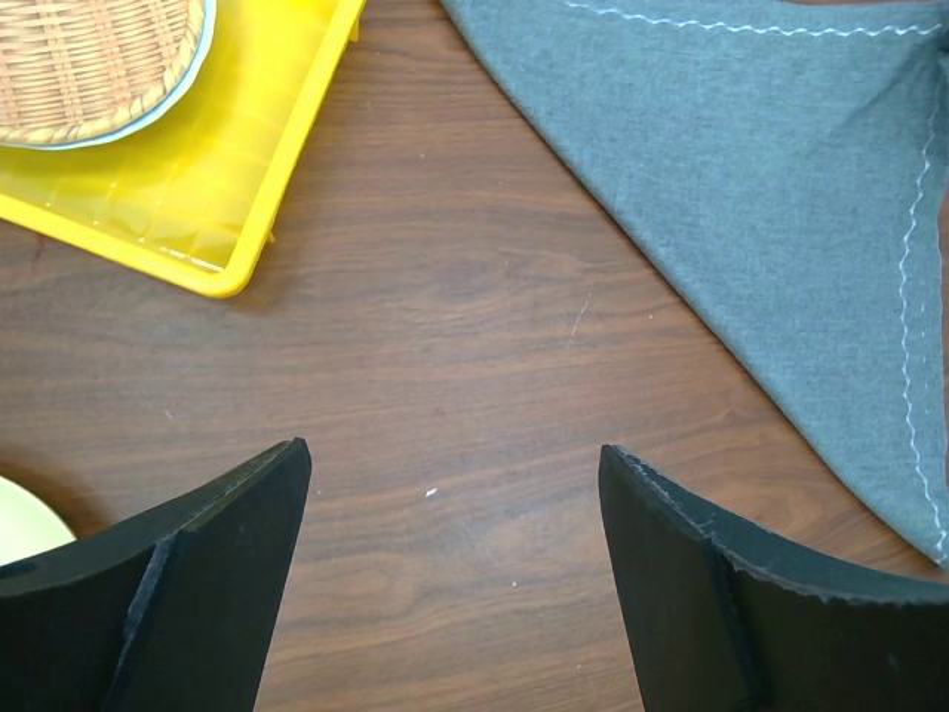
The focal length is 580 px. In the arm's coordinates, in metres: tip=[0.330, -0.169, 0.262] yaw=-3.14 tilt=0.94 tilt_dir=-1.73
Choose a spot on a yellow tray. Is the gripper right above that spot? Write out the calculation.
Yellow tray: at (175, 200)
Where the gripper would land: (388, 426)
Offset right in the image ≈ -0.137 m
Offset up in the image ≈ 0.142 m
Image right, in the arm's axes = (cos(yaw), sin(yaw)) = (cos(-3.14), sin(-3.14)) = (-1.000, -0.002)
Image up, in the arm's axes = (-sin(yaw), cos(yaw)) = (0.002, -1.000)
Move = offset right · image right + offset up · image up = -0.137 · (-1.000, -0.002) + 0.142 · (0.002, -1.000) = (0.137, -0.142) m
Target = tip + move = (0.330, -0.169) + (0.137, -0.142) = (0.467, -0.311) m
Distance to move = √(0.137² + (-0.142)²) = 0.197 m
Lined up (within 0.02 m)? 0.197 ≥ 0.02, so no
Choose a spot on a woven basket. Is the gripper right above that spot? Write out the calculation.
Woven basket: at (86, 66)
Where the gripper would land: (388, 426)
Offset right in the image ≈ -0.176 m
Offset up in the image ≈ 0.204 m
Image right, in the arm's axes = (cos(yaw), sin(yaw)) = (cos(-3.14), sin(-3.14)) = (-1.000, -0.002)
Image up, in the arm's axes = (-sin(yaw), cos(yaw)) = (0.002, -1.000)
Move = offset right · image right + offset up · image up = -0.176 · (-1.000, -0.002) + 0.204 · (0.002, -1.000) = (0.176, -0.204) m
Target = tip + move = (0.330, -0.169) + (0.176, -0.204) = (0.506, -0.373) m
Distance to move = √(0.176² + (-0.204)²) = 0.269 m
Lined up (within 0.02 m)? 0.269 ≥ 0.02, so no
